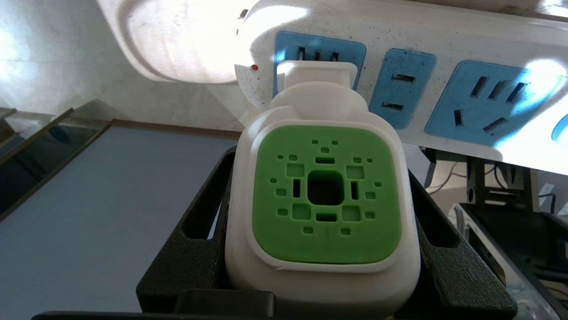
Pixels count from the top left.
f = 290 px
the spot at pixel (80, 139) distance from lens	1.60 meters
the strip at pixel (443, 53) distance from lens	0.13 meters
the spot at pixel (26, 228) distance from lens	1.04 meters
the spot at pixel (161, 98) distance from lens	1.30 meters
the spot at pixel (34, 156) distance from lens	1.76 meters
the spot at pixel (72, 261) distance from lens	0.93 meters
